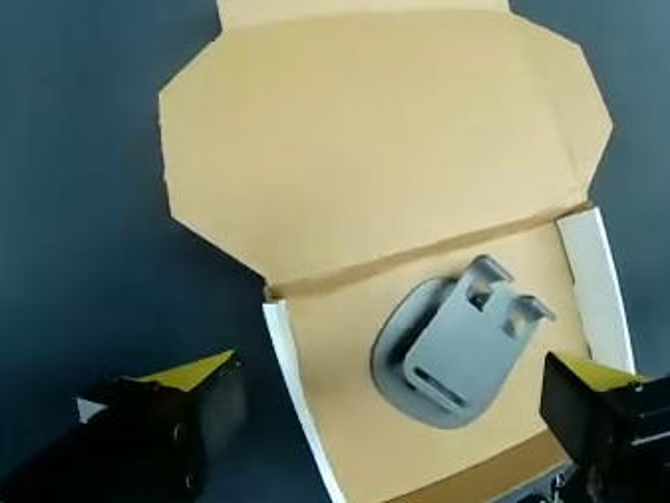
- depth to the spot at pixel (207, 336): 22.1 centimeters
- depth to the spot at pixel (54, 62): 22.0 centimeters
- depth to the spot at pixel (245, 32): 20.3 centimeters
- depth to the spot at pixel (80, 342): 21.1 centimeters
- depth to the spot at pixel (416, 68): 21.3 centimeters
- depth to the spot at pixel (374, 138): 20.7 centimeters
